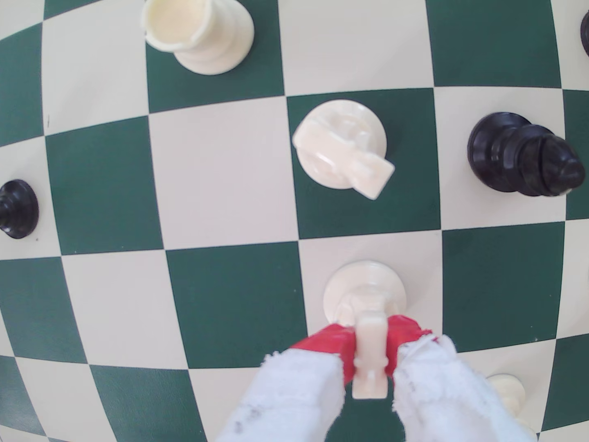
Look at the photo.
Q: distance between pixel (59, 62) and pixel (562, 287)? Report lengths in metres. 0.161 metres
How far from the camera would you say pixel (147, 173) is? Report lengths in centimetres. 12.9 centimetres
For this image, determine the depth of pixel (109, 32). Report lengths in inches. 4.8 inches
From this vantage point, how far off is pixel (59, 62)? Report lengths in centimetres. 12.4 centimetres
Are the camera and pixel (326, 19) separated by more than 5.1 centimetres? yes
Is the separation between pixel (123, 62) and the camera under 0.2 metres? yes
